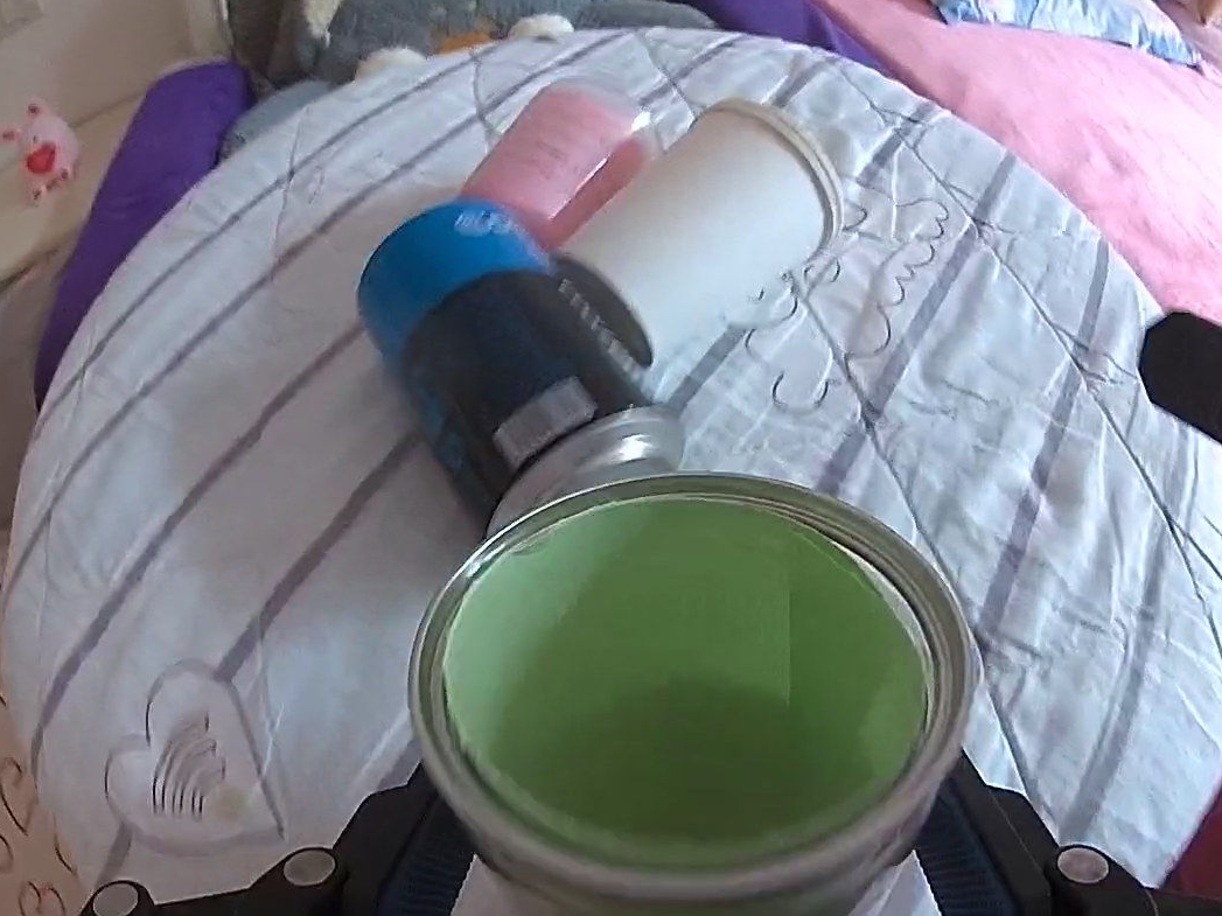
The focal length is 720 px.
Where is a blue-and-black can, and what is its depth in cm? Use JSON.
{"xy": [528, 408], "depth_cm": 17.6}
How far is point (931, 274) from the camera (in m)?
0.29
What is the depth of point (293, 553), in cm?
21.2
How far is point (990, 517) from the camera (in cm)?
23.6
